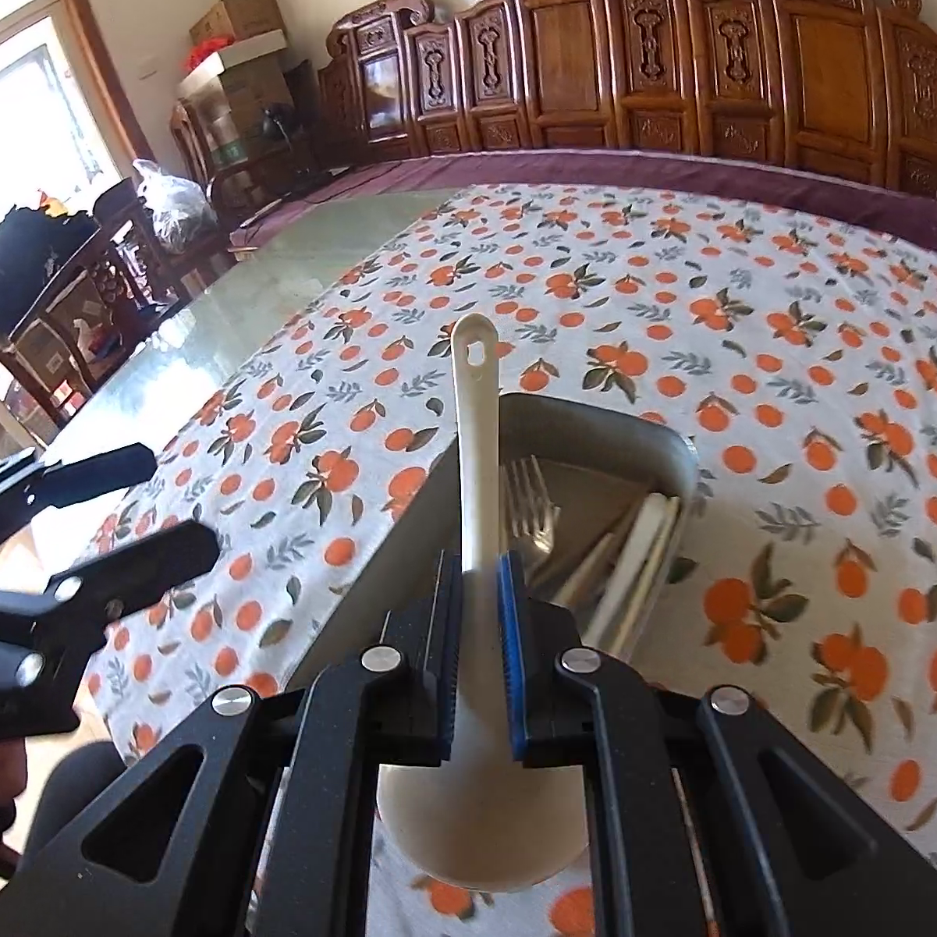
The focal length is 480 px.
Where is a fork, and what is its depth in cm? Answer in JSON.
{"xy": [531, 512], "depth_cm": 25.0}
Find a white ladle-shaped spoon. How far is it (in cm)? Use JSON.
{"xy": [484, 822], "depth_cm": 9.0}
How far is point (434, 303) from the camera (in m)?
0.461
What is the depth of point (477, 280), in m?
0.470
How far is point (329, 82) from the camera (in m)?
1.419
